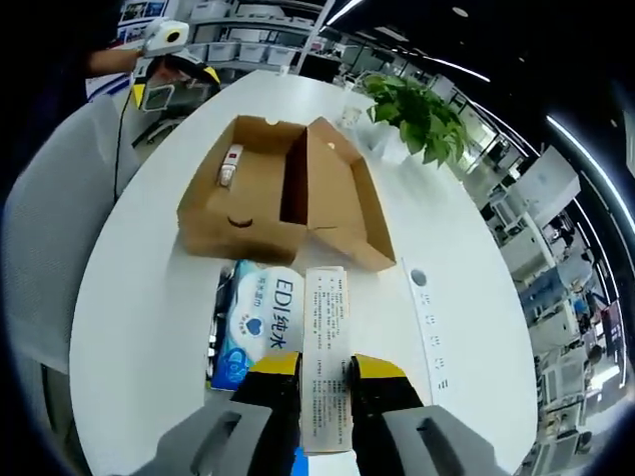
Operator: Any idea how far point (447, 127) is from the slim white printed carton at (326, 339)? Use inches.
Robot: about 24 inches
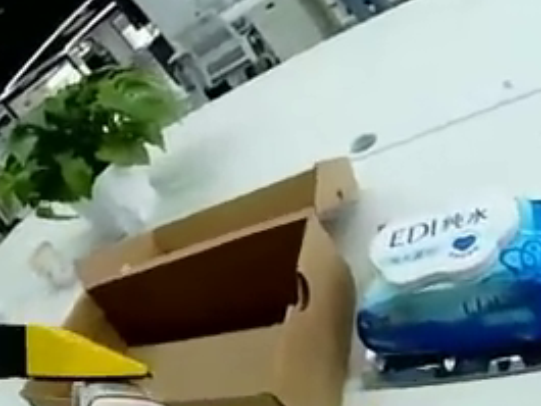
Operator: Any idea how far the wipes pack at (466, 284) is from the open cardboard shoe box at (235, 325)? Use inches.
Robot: about 10 inches
